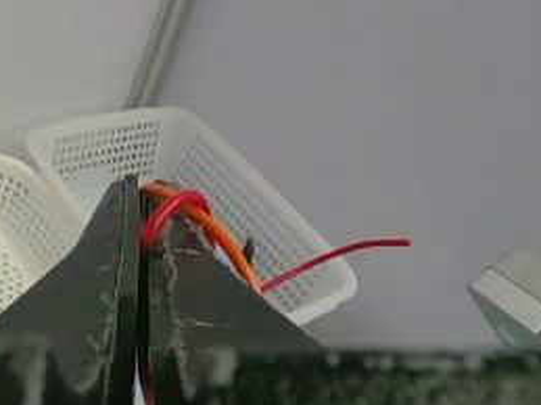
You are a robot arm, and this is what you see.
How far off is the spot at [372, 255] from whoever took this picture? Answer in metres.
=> approx. 0.972 m
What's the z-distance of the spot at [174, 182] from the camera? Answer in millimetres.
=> approx. 1079 mm
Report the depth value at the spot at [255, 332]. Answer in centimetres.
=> approx. 8.4 cm
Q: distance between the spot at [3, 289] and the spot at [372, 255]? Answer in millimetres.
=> approx. 416 mm
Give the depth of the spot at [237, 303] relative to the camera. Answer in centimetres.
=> approx. 9.2 cm
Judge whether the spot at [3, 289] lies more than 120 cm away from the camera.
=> no
